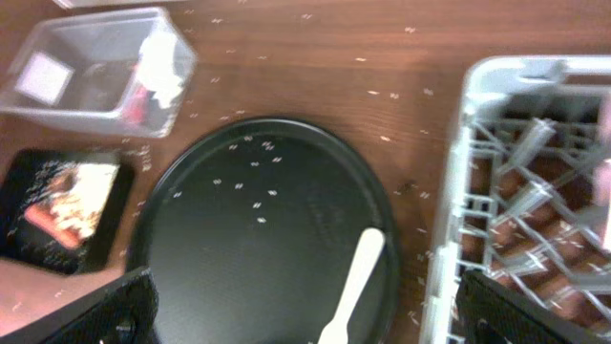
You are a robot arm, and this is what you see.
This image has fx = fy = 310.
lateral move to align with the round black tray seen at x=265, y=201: Left by 2.0in
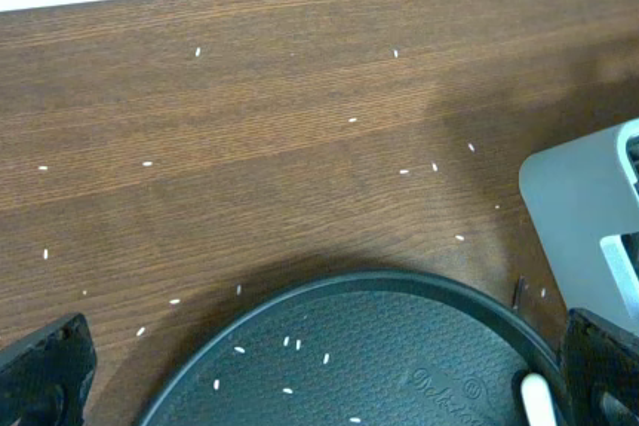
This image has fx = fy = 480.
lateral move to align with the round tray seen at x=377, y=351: Right by 1.3in
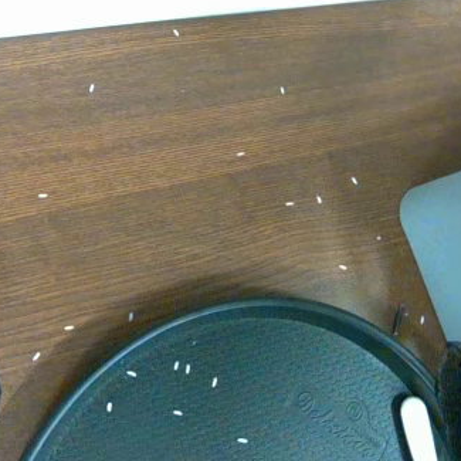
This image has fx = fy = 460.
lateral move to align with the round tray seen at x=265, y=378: Right by 1.3in
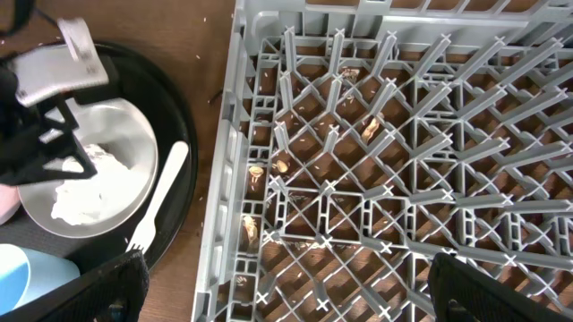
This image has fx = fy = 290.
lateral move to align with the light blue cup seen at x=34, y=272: Left by 9.6in
